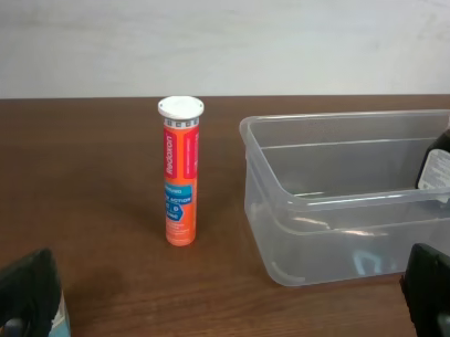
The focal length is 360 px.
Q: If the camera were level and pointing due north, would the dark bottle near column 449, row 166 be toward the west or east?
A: east
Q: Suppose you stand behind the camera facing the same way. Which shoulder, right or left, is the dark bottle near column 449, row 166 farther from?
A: left
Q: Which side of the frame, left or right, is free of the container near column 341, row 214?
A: left
